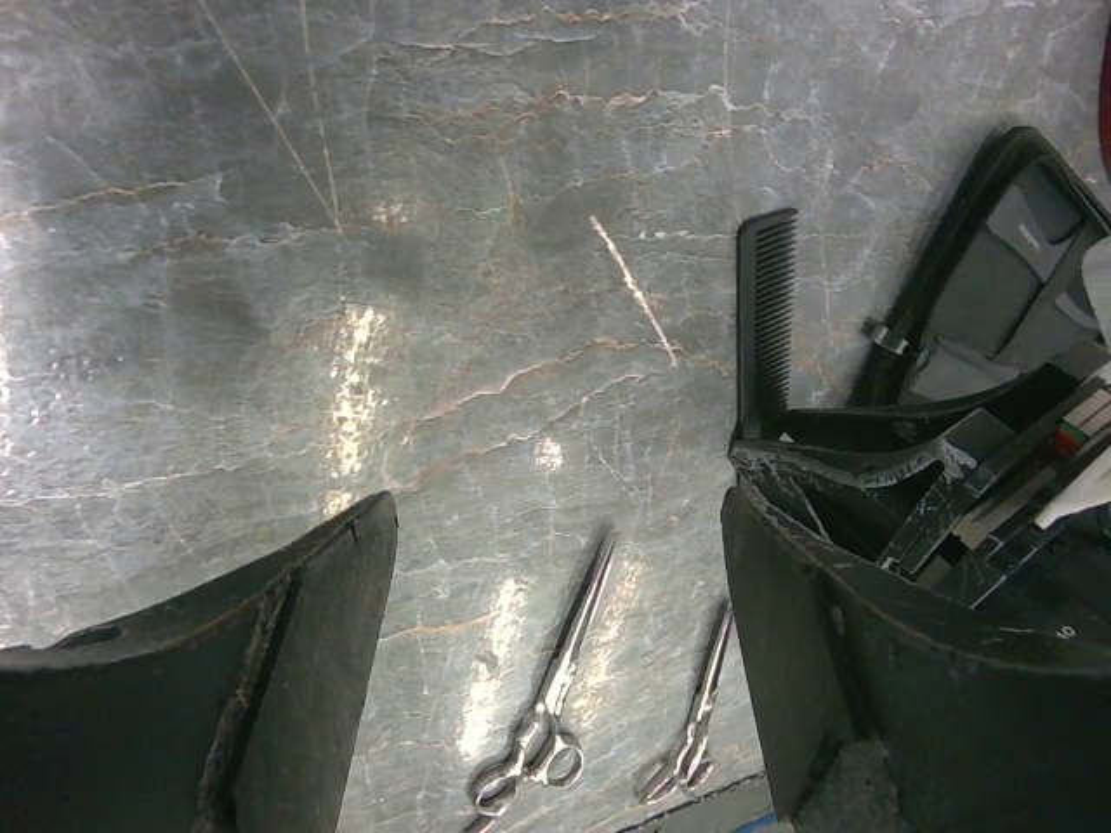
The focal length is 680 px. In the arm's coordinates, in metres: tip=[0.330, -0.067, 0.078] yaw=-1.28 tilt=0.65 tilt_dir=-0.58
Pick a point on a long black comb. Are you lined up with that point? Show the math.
Long black comb: at (766, 238)
Spot straight below the gripper: (440, 387)
Gap right in the image ≈ 0.127 m
Gap up in the image ≈ 0.030 m
Image right, in the arm's axes = (cos(yaw), sin(yaw)) = (cos(-1.28), sin(-1.28)) = (0.287, -0.958)
Image up, in the arm's axes = (-sin(yaw), cos(yaw)) = (0.958, 0.287)
Move = gap right × image right + gap up × image up = 0.127 × (0.287, -0.958) + 0.030 × (0.958, 0.287) = (0.065, -0.113) m
Target = tip + move = (0.330, -0.067) + (0.065, -0.113) = (0.395, -0.180) m
Distance to move = √(0.065² + (-0.113)²) = 0.130 m
Lined up (within 0.02 m)? 0.130 ≥ 0.02, so no
